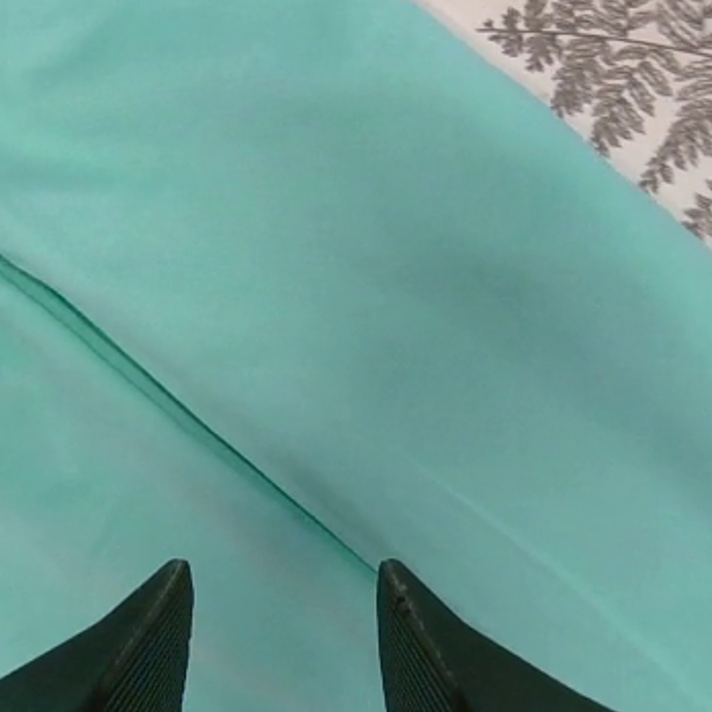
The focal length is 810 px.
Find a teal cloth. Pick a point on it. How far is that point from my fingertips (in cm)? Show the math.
Where the fingertips would meet: pixel (281, 579), depth ≈ 14.9 cm
Teal cloth: pixel (309, 312), depth ≈ 19.8 cm
Ahead = object depth − fingertip depth = 19.8 − 14.9 = 4.9 cm
Right of the fingertips ≈ 0.7 cm
Down from the fingertips ≈ -5.9 cm
Total distance = √(ahead² + right² + down²) = √(4.9² + 0.7² + (-5.9)²) = 7.7 cm
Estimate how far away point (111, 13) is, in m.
0.19
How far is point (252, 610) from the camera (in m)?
0.22
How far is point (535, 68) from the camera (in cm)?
17.3
